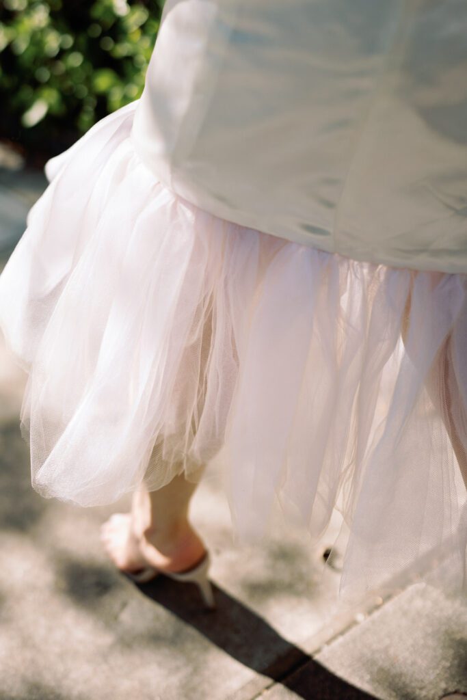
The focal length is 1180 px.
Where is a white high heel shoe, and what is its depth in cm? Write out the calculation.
Pixel: (183, 578)
Opposite edges: (126, 571), (210, 582)
Apparent span = √((210 − 126)² + (582 − 571)²) = 85 px
Physical span ≈ 14.0 cm
Depth = focal length × physical span / apparent span = 1180 × 14.0 / 85 = 194.4 cm
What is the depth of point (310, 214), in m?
1.542
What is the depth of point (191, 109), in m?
1.531
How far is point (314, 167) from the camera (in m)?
1.511
